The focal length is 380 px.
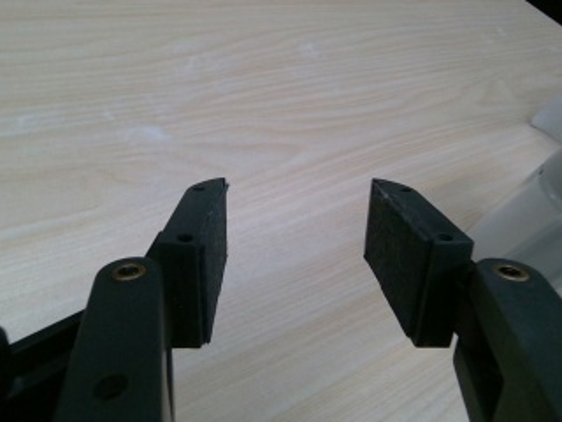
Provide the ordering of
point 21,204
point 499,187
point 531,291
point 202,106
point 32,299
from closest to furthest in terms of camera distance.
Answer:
1. point 531,291
2. point 32,299
3. point 21,204
4. point 202,106
5. point 499,187

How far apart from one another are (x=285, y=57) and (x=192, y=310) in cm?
27.6

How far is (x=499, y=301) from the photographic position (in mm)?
66

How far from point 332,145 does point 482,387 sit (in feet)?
0.687

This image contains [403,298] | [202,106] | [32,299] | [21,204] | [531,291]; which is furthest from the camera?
[202,106]

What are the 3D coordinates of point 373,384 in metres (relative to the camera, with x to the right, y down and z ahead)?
(0.042, 0.079, 0.175)

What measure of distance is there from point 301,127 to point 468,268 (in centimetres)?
20.0

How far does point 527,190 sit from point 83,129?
24.4 cm

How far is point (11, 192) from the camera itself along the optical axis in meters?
0.185

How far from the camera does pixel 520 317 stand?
0.205 feet

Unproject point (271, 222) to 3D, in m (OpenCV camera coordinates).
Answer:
(-0.005, 0.006, 0.213)

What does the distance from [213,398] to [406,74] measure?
310mm

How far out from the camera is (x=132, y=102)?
241 millimetres

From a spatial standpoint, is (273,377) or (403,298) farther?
(273,377)

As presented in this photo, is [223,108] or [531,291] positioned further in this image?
[223,108]

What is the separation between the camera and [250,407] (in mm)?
156

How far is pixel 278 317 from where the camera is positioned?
0.182m

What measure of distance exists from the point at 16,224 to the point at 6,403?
0.481ft

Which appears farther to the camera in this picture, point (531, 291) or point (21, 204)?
point (21, 204)

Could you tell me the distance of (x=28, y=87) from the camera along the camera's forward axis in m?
0.226

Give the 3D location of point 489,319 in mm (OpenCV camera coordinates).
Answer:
(37, 19, 68)

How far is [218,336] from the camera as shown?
0.170m

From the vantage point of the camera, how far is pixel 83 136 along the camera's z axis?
0.216 metres
